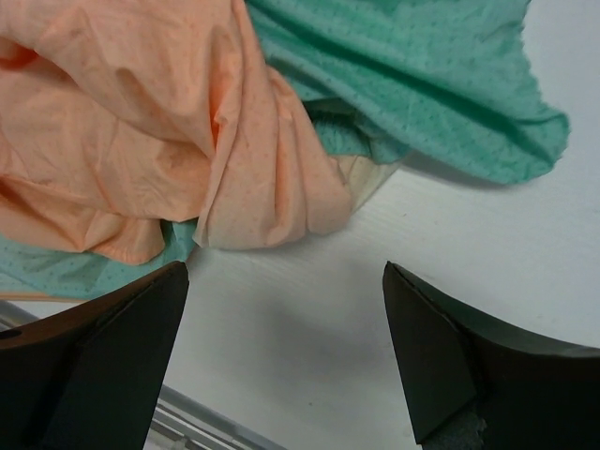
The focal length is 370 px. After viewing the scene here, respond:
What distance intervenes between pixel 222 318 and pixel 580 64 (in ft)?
0.85

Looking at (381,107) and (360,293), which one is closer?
(381,107)

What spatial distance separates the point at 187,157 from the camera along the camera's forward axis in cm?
18.4

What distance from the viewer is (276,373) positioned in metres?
0.25

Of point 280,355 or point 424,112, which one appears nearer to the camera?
point 424,112

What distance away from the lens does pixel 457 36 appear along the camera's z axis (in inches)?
6.81

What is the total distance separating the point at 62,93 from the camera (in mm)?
185

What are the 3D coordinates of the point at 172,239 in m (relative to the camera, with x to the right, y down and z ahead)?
(-0.080, 0.006, 0.230)

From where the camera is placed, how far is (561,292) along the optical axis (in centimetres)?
21.3

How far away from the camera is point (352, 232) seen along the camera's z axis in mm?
228

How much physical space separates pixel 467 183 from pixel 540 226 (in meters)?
0.05

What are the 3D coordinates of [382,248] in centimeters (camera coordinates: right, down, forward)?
(5.0, 1.1, 22.7)

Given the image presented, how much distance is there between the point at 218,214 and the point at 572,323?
0.21m

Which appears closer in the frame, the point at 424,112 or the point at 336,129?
the point at 424,112

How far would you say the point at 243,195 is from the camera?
0.17m

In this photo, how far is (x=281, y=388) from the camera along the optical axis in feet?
0.83

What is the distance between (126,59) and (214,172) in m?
0.05
